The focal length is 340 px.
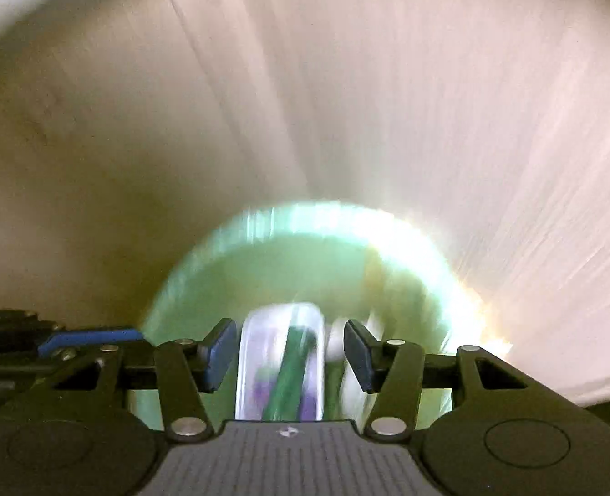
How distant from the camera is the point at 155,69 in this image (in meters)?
0.23

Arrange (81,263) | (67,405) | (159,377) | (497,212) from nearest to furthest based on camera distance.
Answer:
(67,405) → (159,377) → (497,212) → (81,263)

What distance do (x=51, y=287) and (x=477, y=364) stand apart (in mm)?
357

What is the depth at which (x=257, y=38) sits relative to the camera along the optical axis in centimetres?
25.6

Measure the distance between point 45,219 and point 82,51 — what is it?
0.15m

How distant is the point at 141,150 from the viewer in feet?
0.88

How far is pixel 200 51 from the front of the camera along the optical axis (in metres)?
0.25

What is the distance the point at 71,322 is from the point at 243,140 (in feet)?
0.91

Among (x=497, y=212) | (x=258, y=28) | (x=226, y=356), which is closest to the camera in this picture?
(x=226, y=356)

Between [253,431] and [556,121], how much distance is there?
0.18 metres

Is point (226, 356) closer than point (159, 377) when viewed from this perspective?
No

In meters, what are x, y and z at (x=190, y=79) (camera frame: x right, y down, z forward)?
(-0.097, -0.146, 0.258)

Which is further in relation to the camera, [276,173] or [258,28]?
[276,173]

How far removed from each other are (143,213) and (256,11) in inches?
8.44

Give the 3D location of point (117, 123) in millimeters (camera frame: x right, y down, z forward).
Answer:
(-153, -103, 238)

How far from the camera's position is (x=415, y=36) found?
157mm

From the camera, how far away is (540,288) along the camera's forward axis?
0.22 m

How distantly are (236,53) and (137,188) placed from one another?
0.15 meters

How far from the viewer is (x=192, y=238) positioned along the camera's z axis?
366mm

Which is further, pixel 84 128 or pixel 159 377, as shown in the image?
pixel 84 128

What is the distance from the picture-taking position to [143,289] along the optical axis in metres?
0.36

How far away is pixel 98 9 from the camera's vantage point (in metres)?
0.17

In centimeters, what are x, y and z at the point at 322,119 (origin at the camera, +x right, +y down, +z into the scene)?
(1.7, -11.6, 29.5)
